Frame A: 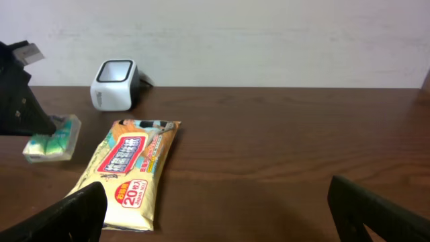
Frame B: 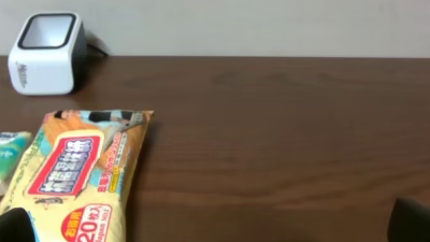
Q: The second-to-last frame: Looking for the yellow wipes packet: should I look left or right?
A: left
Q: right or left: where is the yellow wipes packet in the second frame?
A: left
